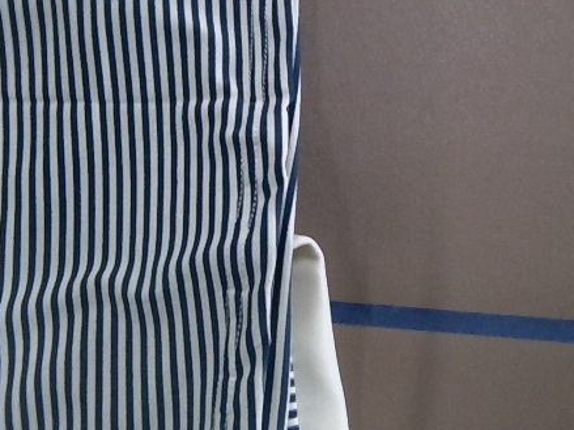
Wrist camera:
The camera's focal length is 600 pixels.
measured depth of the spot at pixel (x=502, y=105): 0.27 m
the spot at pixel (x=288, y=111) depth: 0.26 m
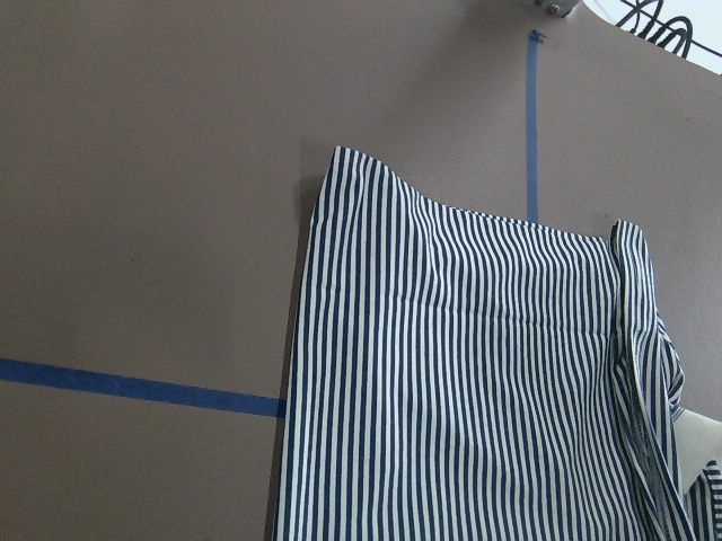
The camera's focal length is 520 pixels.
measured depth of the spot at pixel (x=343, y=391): 0.30 m
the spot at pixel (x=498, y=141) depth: 0.41 m
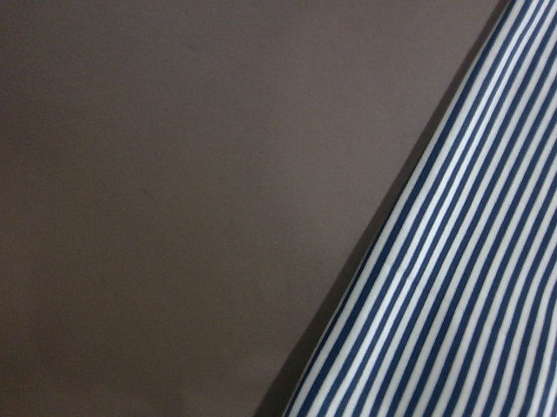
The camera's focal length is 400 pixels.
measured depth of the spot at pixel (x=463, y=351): 0.16 m
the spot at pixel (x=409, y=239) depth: 0.17 m
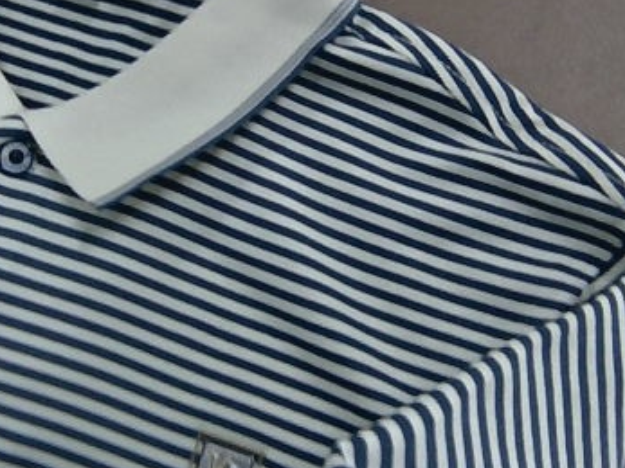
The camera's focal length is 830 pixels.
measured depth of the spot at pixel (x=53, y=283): 0.26 m
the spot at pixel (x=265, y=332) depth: 0.26 m
